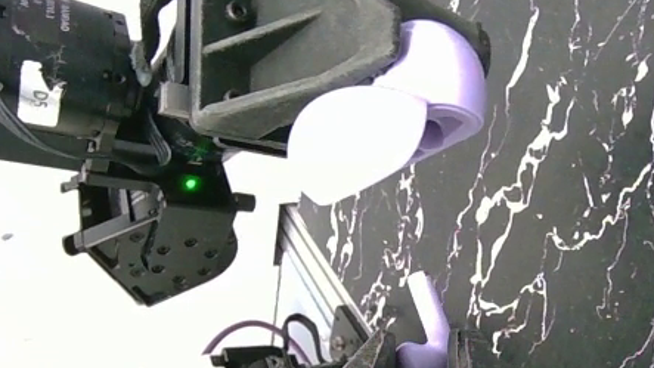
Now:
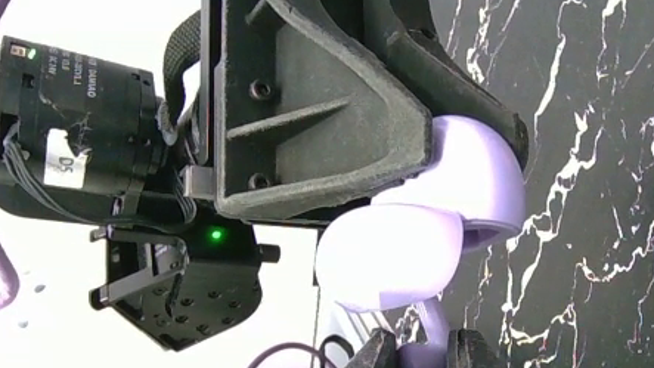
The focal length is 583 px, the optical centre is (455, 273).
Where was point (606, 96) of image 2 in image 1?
[578, 68]
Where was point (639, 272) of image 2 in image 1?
[609, 239]
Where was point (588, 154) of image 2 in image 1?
[560, 125]
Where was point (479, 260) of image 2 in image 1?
[447, 234]
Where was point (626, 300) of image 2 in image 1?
[596, 267]
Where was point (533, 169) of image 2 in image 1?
[504, 141]
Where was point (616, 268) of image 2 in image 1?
[586, 236]
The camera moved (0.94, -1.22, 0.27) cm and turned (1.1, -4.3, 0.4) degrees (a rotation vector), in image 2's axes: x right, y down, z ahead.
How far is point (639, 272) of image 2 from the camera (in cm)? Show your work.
Match in image 1: (609, 239)
Lens distortion: small
With the camera's turn undone = (609, 239) rotated by (-1.1, 4.3, -0.4) degrees = (656, 248)
Parallax in y = 248 - 272 = -24 px
Pixels from centre = 248 - 273 = -25 px
Depth = (focal length · move down - pixels from centre · move ahead) / parallax = (583 · (-1.22) - (-25) · 0.27) / (-24) = (-711.26 - (-6.75)) / (-24) = -704.51 / (-24) = 29.4 cm
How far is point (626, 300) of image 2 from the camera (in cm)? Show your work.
Match in image 1: (596, 267)
Lens distortion: small
With the camera's turn undone = (596, 267) rotated by (-1.1, 4.3, -0.4) degrees = (643, 277)
Parallax in y = 277 - 300 = -23 px
Pixels from centre = 277 - 273 = 4 px
Depth = (focal length · move down - pixels from centre · move ahead) / parallax = (583 · (-1.22) - 4 · 0.27) / (-23) = (-711.26 - 1.08) / (-23) = -712.34 / (-23) = 31.0 cm
